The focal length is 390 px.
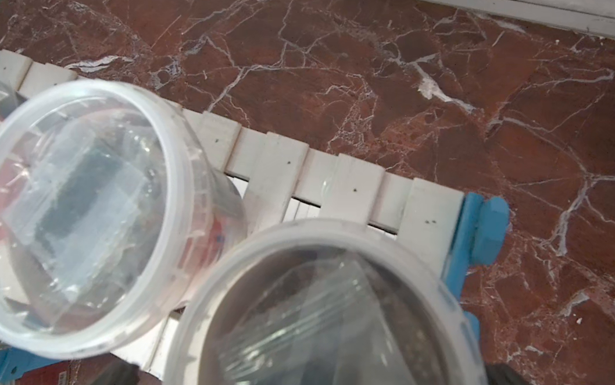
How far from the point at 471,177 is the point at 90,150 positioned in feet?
1.27

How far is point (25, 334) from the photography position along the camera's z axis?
10.0cm

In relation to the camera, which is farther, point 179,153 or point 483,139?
point 483,139

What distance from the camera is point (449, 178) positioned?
420 millimetres

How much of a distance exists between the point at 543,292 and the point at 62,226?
1.353ft

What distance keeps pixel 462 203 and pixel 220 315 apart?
0.10 meters

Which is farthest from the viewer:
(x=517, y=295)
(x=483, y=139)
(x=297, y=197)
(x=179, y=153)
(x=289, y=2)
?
(x=289, y=2)

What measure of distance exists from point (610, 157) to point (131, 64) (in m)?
0.58

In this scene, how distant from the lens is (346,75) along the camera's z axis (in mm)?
462

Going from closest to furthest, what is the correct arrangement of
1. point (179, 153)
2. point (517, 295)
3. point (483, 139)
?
point (179, 153) → point (517, 295) → point (483, 139)

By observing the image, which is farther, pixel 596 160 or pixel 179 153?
pixel 596 160

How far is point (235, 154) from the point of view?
170mm

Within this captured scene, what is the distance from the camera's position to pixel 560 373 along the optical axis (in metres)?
0.37

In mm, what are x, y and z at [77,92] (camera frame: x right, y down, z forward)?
(-64, -26, 107)

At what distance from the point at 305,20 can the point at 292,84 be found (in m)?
0.08

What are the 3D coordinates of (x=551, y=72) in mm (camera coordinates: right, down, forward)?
(266, -123, 418)

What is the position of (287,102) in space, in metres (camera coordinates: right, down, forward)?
(-0.025, -0.103, 0.471)

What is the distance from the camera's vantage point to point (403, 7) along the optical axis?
463 mm

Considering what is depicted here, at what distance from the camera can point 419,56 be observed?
44.9 cm

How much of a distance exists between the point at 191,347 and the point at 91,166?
0.05 meters

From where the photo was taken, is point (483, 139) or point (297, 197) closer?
point (297, 197)

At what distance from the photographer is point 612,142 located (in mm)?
395

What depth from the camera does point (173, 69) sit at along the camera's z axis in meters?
0.51
